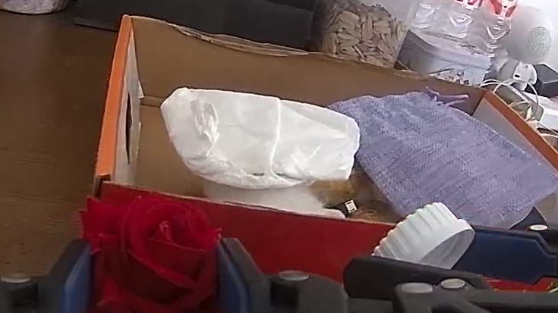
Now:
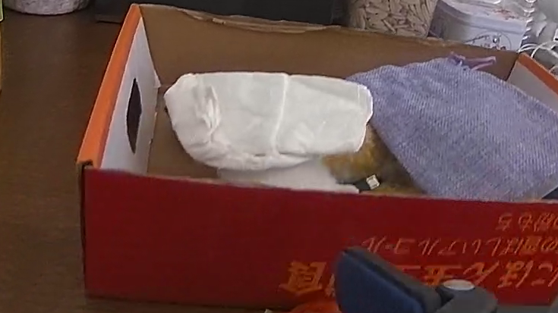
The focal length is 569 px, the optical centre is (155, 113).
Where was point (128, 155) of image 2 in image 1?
[126, 165]
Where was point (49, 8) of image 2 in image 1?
[28, 7]
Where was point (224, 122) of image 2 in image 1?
[222, 139]
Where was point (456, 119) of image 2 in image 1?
[433, 152]
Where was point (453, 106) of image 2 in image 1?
[430, 139]
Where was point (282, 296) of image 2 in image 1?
hidden
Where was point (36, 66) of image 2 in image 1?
[18, 65]
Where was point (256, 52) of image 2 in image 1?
[239, 71]
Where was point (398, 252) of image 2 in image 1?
hidden
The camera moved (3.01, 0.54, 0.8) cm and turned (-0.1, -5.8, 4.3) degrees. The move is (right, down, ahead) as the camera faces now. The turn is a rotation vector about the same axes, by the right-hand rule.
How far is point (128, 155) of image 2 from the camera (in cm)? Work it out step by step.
Match in image 1: (126, 165)
Lens distortion: small
With the camera's turn undone = (126, 165) rotated by (0.1, 5.8, -4.3) degrees = (188, 164)
Parallax in x = 188 − 128 = 60 px
Pixels from centre = 188 − 155 = 33 px
Depth = (focal length × move right − pixels from centre × move ahead) / parallax = (569 × 3.01 − 33 × 0.8) / 60 = (1712.69 − 26.4) / 60 = 1686.29 / 60 = 28.1 cm
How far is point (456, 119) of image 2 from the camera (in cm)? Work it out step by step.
Match in image 1: (433, 152)
Lens distortion: too large to triangulate
Depth by eye ≈ 28.2 cm
